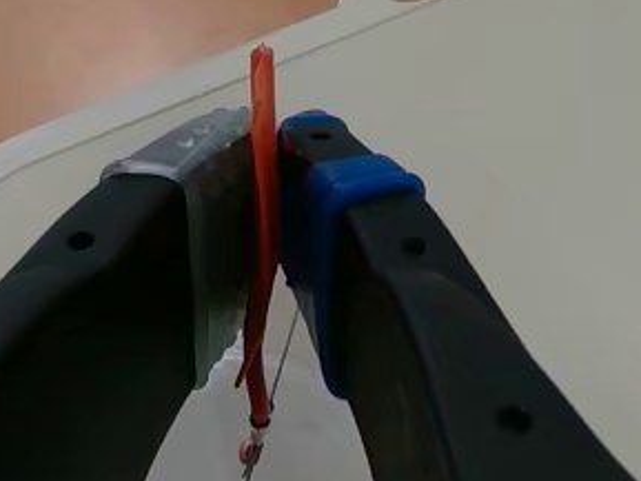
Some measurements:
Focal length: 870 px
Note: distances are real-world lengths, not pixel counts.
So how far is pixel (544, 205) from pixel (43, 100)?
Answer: 465 millimetres
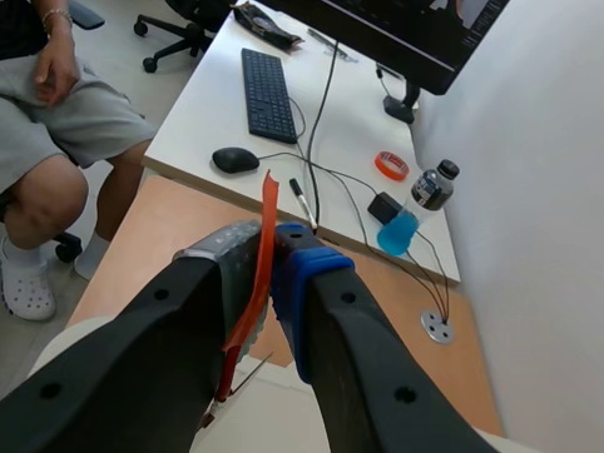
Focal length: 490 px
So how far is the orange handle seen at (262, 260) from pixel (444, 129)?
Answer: 1359 millimetres
